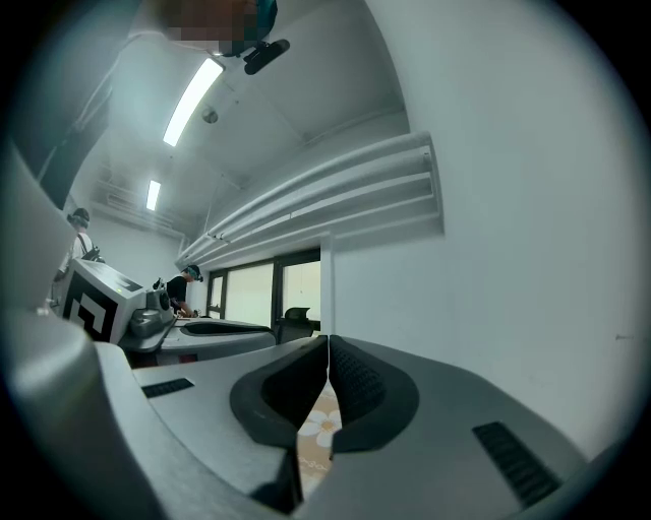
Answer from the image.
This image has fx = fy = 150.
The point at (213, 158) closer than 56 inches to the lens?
No
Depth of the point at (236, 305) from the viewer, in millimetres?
Its depth is about 2608 millimetres.
